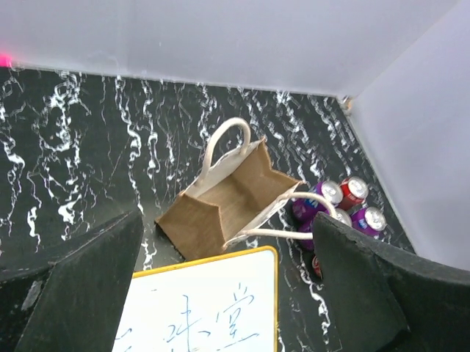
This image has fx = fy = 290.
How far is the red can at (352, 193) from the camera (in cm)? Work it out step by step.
Actual span ~ 7.3 cm
Opposite edges: (351, 208), (355, 176)
Span in pixels = sqrt((355 - 351)**2 + (208 - 176)**2) = 32 px
Distance from the camera = focal length * actual span / span in pixels = 290 * 7.3 / 32 = 66.2 cm
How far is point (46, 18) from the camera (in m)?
0.57
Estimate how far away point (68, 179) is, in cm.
53.8
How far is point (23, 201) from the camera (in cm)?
49.1
